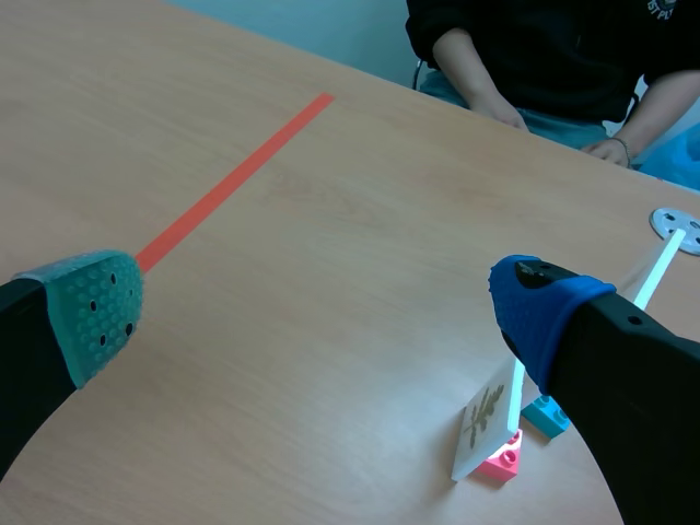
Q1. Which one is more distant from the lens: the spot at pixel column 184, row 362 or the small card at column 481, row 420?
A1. spot at pixel column 184, row 362

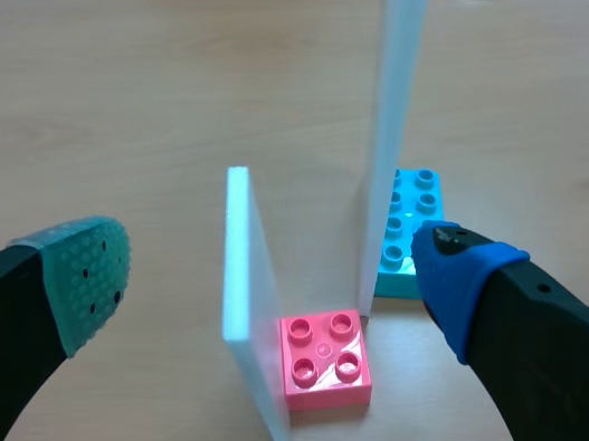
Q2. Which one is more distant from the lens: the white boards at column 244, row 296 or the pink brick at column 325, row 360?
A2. pink brick

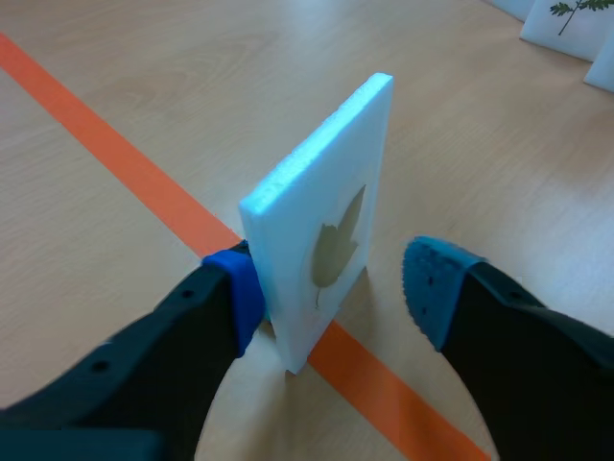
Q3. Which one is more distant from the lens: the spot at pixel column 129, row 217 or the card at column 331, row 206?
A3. spot at pixel column 129, row 217

